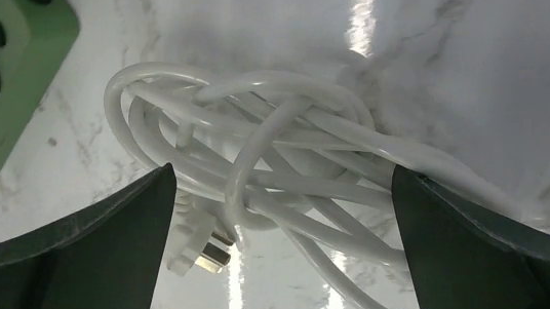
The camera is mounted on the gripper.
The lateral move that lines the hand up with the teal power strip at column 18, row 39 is 5.6 in left.
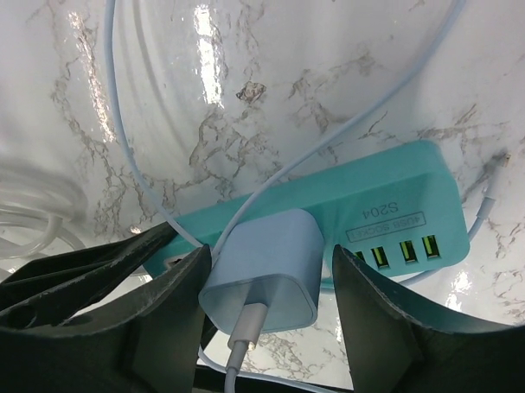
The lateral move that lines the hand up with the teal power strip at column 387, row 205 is 1.9 in right.
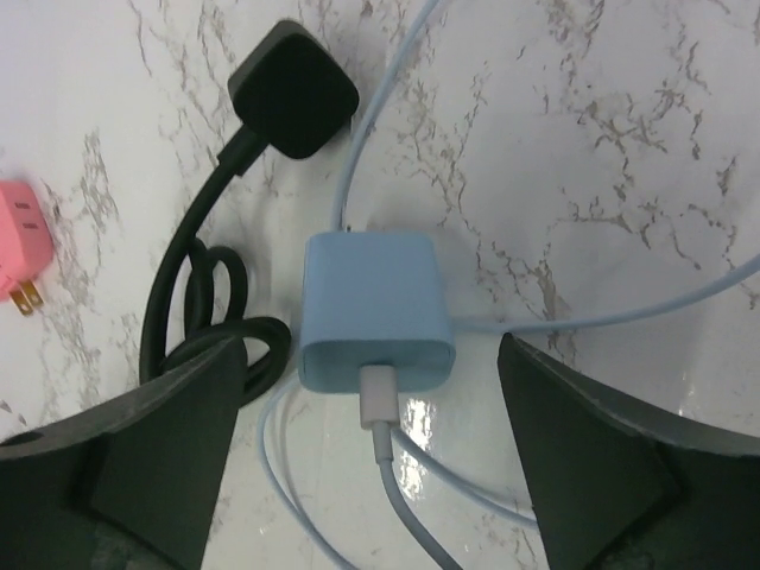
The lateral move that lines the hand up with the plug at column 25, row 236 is 7.4 in left.
